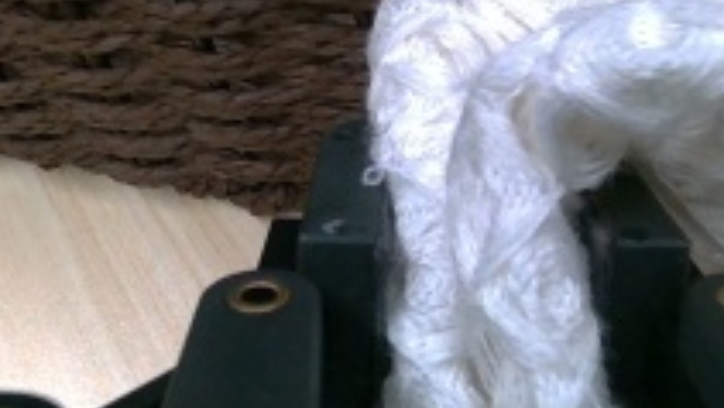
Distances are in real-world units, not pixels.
* **direct distance point x=56, y=214–point x=334, y=1:** 3.9 inches
* **point x=56, y=214 depth from viewpoint:** 6.9 inches
* **point x=334, y=1 distance from lens:** 4.3 inches
* **depth of point x=437, y=142:** 3.2 inches
